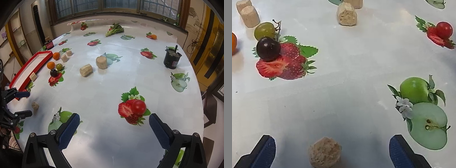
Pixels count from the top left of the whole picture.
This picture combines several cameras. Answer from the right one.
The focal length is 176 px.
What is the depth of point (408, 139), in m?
0.156
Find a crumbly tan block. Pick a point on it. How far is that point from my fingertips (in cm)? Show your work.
Where the fingertips would meet: pixel (331, 136), depth: about 13.1 cm
Crumbly tan block: pixel (325, 151), depth: about 12.7 cm
Ahead = object depth - fingertip depth = 12.7 - 13.1 = -0.4 cm
Right of the fingertips: about -0.5 cm
Down from the fingertips: about 1.2 cm
Distance = sqrt(ahead^2 + right^2 + down^2) = sqrt((-0.4)^2 + (-0.5)^2 + 1.2^2) = 1.4 cm
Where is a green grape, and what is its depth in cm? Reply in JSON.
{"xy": [264, 30], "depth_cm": 19.6}
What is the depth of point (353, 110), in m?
0.170
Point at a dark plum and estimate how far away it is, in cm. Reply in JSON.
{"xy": [268, 48], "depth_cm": 18.1}
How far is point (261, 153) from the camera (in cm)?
9.2
